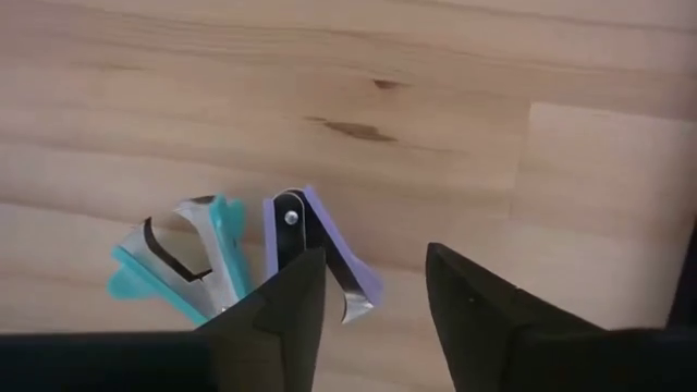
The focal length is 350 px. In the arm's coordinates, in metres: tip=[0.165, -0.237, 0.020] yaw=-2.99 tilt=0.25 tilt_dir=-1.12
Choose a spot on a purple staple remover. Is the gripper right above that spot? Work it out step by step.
Purple staple remover: at (301, 229)
Spot straight below the gripper: (378, 235)
Gap right in the image ≈ -0.029 m
Gap up in the image ≈ 0.004 m
Image right, in the arm's axes = (cos(yaw), sin(yaw)) = (cos(-2.99), sin(-2.99)) = (-0.989, -0.151)
Image up, in the arm's axes = (-sin(yaw), cos(yaw)) = (0.151, -0.989)
Move = gap right × image right + gap up × image up = -0.029 × (-0.989, -0.151) + 0.004 × (0.151, -0.989) = (0.029, 0.000) m
Goal = tip + move = (0.165, -0.237) + (0.029, 0.000) = (0.194, -0.237) m
Distance to move = √(0.029² + 0.000²) = 0.029 m
Lined up (within 0.02 m)? 0.029 ≥ 0.02, so no
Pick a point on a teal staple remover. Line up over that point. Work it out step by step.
Teal staple remover: at (202, 293)
Spot straight below the gripper: (378, 235)
Gap right in the image ≈ -0.067 m
Gap up in the image ≈ -0.020 m
Image right, in the arm's axes = (cos(yaw), sin(yaw)) = (cos(-2.99), sin(-2.99)) = (-0.989, -0.151)
Image up, in the arm's axes = (-sin(yaw), cos(yaw)) = (0.151, -0.989)
Move = gap right × image right + gap up × image up = -0.067 × (-0.989, -0.151) + (-0.020) × (0.151, -0.989) = (0.063, 0.030) m
Goal = tip + move = (0.165, -0.237) + (0.063, 0.030) = (0.228, -0.207) m
Distance to move = √(0.063² + 0.030²) = 0.070 m
Lined up before moving (within 0.02 m)? 0.070 ≥ 0.02, so no
